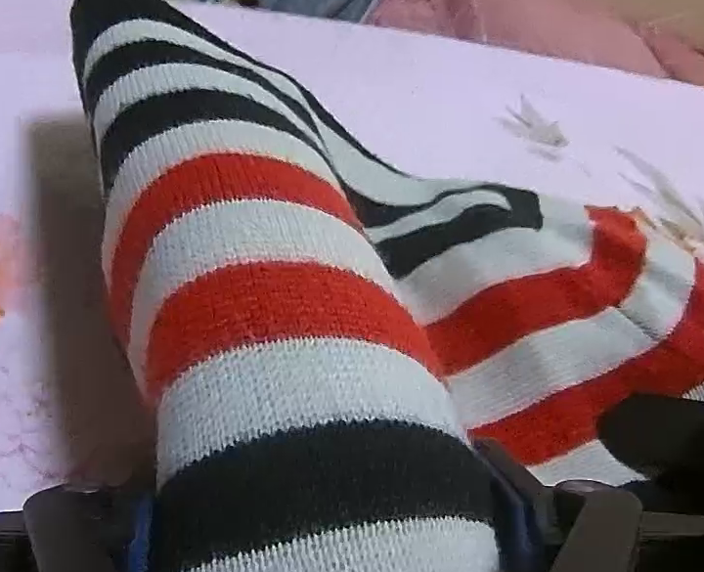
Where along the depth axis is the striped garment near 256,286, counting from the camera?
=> 0.142 meters
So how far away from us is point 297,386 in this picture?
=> 0.125 meters
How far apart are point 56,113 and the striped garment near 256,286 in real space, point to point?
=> 0.198 meters
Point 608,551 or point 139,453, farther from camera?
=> Point 139,453
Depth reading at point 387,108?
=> 0.405 meters
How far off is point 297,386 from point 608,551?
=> 0.061 meters
